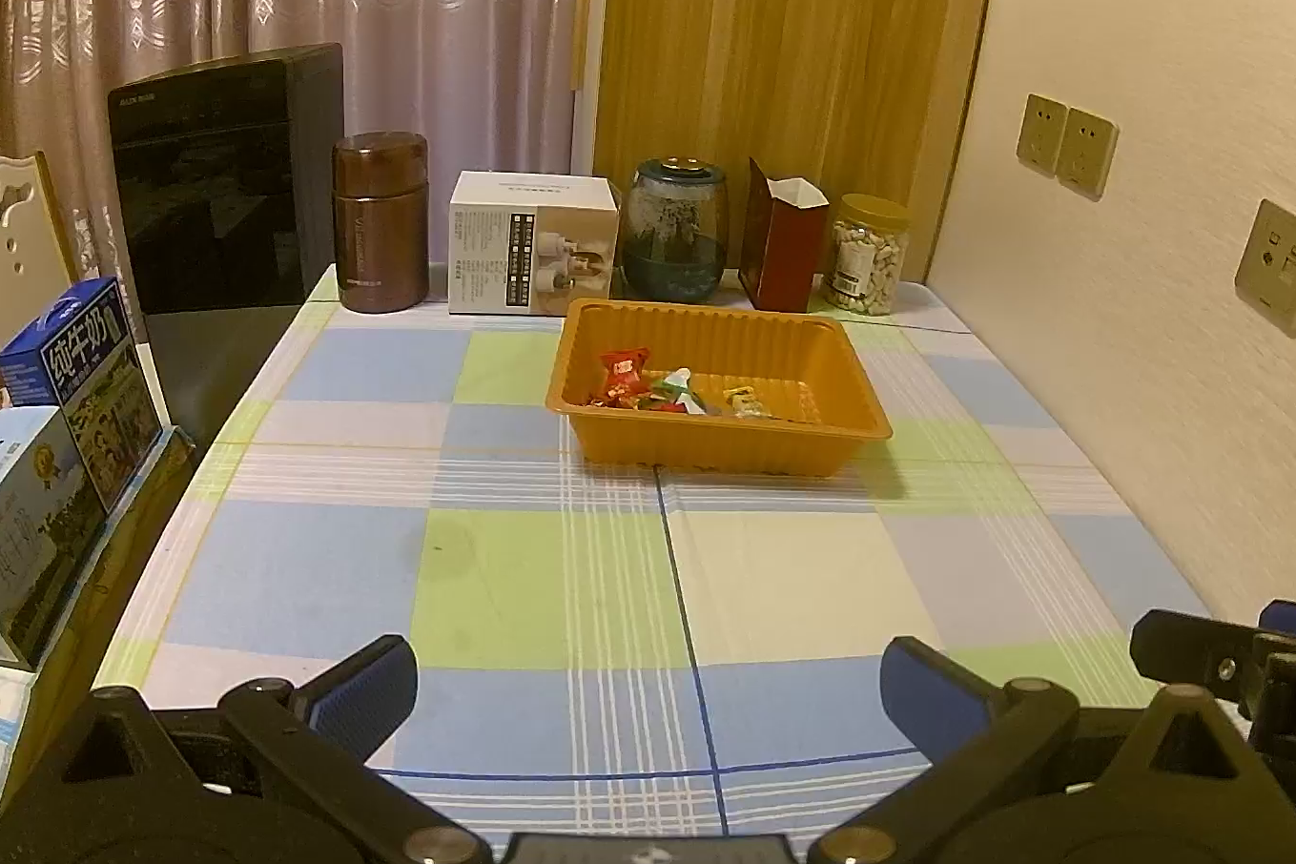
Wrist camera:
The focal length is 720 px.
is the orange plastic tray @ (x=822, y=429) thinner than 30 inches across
yes
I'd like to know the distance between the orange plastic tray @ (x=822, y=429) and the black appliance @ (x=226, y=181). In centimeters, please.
87.9 centimeters
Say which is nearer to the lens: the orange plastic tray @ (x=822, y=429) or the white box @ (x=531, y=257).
the orange plastic tray
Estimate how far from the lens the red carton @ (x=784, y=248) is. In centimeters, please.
80.4 centimeters
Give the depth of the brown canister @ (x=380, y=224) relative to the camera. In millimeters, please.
707 millimeters
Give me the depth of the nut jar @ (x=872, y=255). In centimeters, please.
83.7 centimeters
